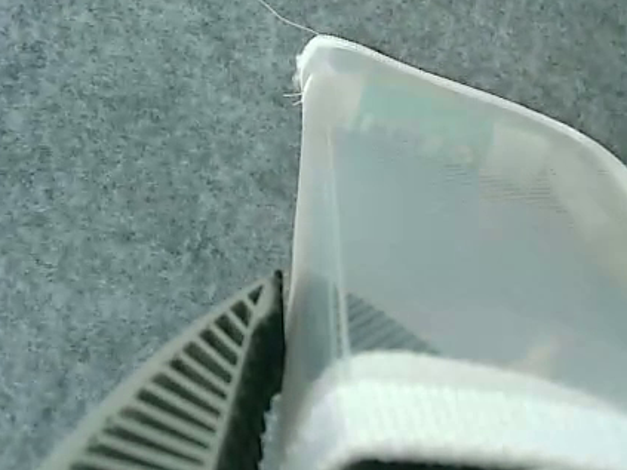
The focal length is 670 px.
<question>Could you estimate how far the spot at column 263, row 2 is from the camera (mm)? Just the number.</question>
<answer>271</answer>
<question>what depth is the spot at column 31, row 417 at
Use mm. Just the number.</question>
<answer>262</answer>
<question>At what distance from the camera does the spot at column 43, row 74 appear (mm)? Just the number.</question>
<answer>263</answer>
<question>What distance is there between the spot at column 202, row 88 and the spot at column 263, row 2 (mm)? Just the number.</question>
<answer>43</answer>
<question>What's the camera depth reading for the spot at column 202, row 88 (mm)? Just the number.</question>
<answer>269</answer>
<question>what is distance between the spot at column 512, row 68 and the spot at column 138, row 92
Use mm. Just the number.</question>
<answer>156</answer>
